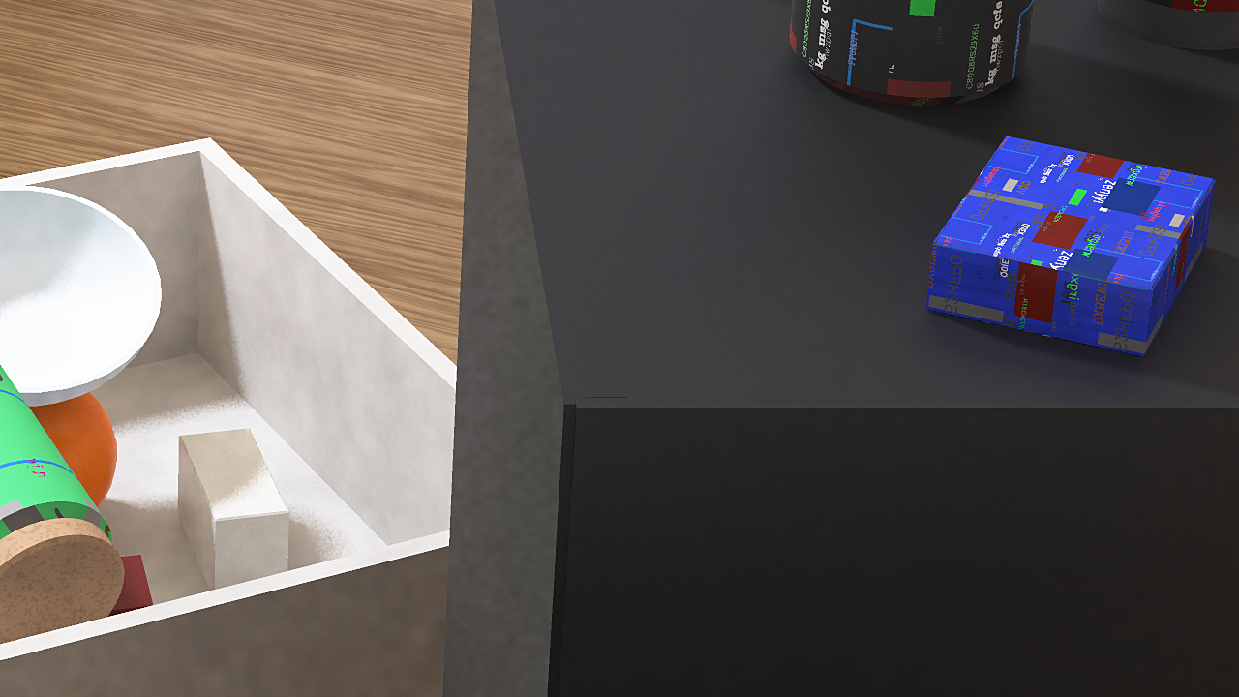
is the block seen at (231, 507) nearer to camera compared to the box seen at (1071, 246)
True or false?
false
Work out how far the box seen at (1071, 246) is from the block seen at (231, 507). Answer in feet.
Best guess: 2.4 feet.
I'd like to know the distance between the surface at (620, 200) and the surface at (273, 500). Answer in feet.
I get 2.0 feet.
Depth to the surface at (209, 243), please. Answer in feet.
Somewhere near 7.0 feet.
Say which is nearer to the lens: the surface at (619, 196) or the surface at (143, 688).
The surface at (619, 196), I think.
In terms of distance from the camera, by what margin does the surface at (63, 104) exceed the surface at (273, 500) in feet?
Estimated 8.4 feet.
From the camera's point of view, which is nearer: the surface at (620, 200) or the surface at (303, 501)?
The surface at (620, 200) is closer to the camera.
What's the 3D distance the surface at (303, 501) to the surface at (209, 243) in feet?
Straight line: 0.5 feet.
